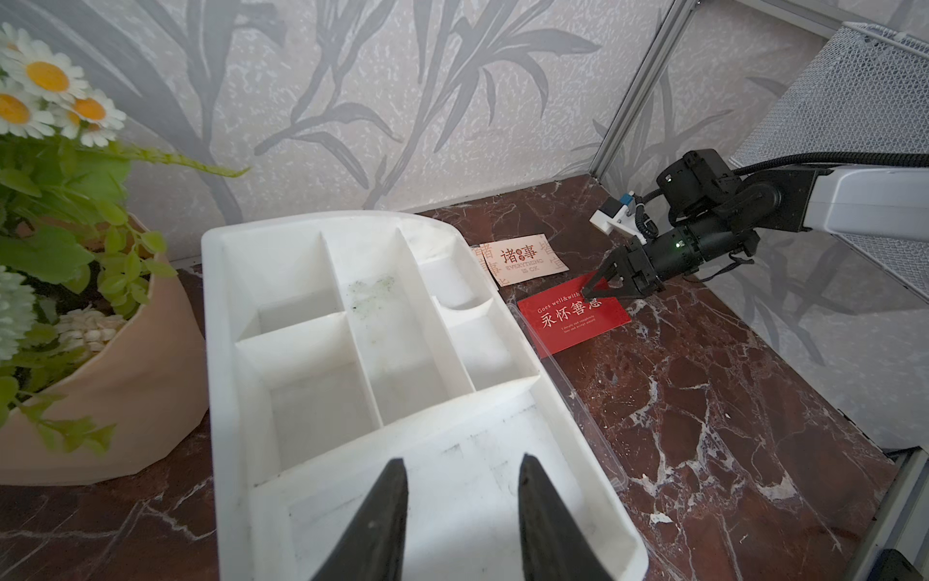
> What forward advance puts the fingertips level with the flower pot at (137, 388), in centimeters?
12.7 cm.
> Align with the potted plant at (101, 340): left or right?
Left.
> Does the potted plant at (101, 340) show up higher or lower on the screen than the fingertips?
Higher.
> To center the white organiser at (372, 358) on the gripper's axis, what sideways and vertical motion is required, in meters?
0.060 m to the left; 0.050 m down.
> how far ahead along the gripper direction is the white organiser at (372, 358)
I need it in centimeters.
11.4 cm.
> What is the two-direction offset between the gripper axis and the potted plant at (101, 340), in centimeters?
24.8 cm to the left; 4.2 cm down.
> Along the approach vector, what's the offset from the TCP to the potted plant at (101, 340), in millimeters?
122 mm.
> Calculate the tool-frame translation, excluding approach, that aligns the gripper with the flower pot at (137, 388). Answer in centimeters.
24.9 cm to the left; 8.8 cm down.
